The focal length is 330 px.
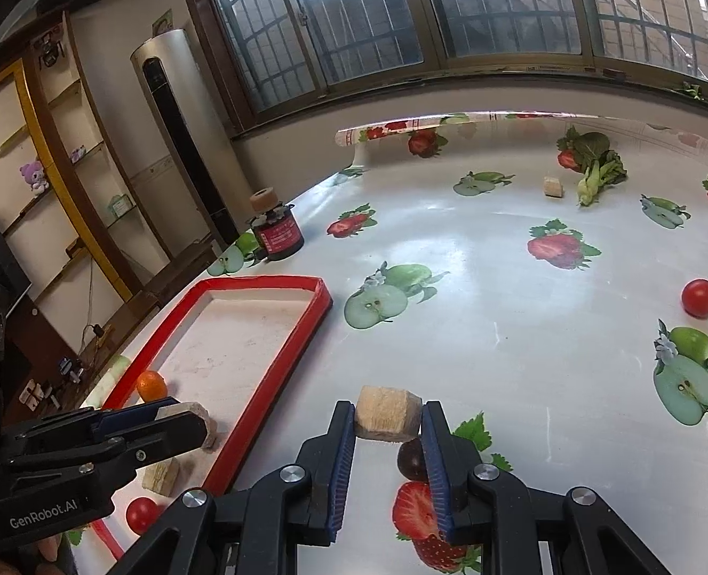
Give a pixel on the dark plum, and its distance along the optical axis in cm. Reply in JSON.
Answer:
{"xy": [411, 461], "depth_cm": 15.3}

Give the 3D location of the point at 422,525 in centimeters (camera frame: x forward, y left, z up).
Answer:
(13.8, -3.4, -12.6)

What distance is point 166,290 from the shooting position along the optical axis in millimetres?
1368

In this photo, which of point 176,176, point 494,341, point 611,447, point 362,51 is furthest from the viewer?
point 176,176

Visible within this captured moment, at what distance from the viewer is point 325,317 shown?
30.5 centimetres

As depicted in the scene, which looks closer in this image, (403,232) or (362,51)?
(403,232)

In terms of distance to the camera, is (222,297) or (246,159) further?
(246,159)

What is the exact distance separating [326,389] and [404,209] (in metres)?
0.28

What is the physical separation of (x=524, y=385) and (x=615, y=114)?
119.7 cm

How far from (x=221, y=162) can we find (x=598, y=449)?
2.09m

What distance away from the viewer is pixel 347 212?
0.48m

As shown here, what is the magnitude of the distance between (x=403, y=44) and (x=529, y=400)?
1626 millimetres

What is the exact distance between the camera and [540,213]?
1.089ft

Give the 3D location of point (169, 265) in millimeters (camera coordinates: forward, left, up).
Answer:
(1553, 980, 142)

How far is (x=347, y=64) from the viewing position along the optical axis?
145.7cm

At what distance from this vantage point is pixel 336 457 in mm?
84

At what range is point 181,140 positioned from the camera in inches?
61.55

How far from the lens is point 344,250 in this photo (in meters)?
0.39
